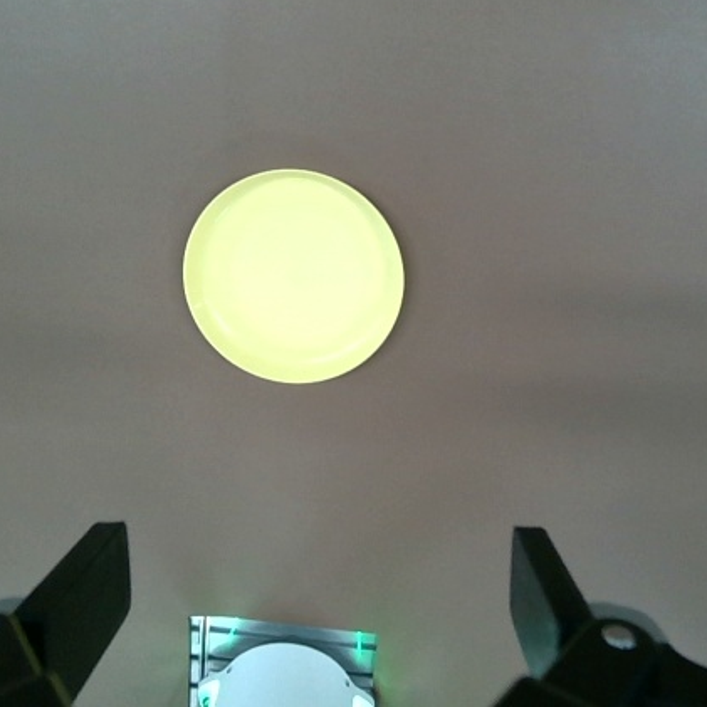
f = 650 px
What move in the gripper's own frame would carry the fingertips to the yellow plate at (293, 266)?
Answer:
left 5.1 cm / up 4.8 cm / forward 40.1 cm
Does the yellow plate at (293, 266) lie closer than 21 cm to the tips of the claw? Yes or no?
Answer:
no
